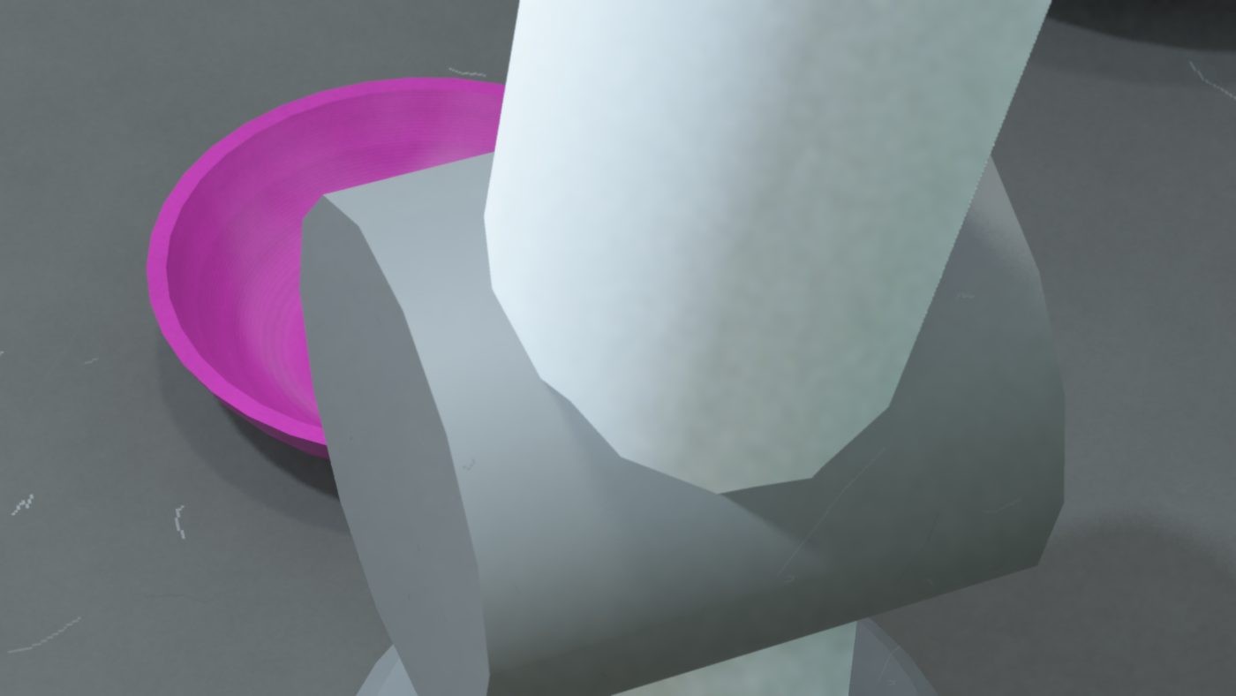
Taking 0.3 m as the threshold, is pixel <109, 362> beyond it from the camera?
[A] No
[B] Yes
[B]
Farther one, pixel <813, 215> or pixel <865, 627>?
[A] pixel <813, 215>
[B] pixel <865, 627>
[B]
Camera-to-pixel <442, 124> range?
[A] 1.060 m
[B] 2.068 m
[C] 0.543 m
[C]
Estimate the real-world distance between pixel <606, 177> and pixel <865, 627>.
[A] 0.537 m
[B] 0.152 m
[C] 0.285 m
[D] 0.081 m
[B]
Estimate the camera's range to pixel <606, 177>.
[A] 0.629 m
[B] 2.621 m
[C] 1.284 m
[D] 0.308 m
[D]
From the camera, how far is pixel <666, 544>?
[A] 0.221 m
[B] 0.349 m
[B]
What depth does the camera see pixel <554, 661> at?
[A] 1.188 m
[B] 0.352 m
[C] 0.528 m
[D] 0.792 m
[B]
